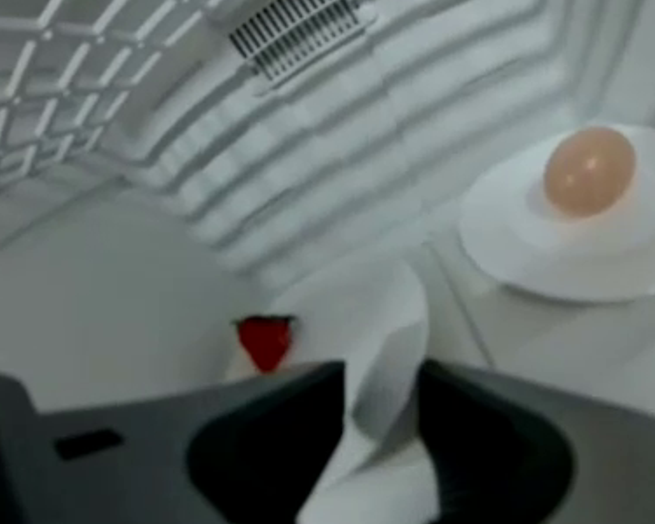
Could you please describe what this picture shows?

A gripper with dark fingertips is inside a white, ribbed compartment that holds a red strawberry-like item on a white surface and a brown egg on a white plate.

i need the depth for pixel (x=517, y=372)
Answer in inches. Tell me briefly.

The camera is separated from pixel (x=517, y=372) by 3.2 inches.

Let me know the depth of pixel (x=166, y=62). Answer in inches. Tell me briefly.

The camera sees pixel (x=166, y=62) at a depth of 5.5 inches.

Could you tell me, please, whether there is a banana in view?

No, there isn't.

